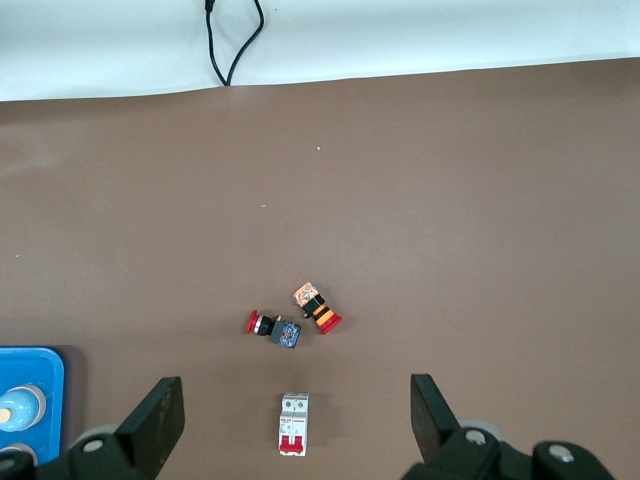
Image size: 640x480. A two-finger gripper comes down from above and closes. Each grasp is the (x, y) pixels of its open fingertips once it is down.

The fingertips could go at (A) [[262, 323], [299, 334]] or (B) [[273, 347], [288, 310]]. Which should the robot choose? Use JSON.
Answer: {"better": "B", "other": "finger_hits_object"}

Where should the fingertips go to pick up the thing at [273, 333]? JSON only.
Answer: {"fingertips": [[269, 344], [282, 309]]}

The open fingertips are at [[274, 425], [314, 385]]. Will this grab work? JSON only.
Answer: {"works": false, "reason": "slips"}

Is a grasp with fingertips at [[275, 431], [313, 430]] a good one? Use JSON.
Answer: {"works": true}

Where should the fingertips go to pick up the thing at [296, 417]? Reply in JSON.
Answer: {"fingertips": [[274, 420], [314, 422]]}

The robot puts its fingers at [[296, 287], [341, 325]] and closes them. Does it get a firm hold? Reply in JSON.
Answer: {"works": true}

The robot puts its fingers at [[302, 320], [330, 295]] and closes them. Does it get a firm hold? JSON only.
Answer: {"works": true}

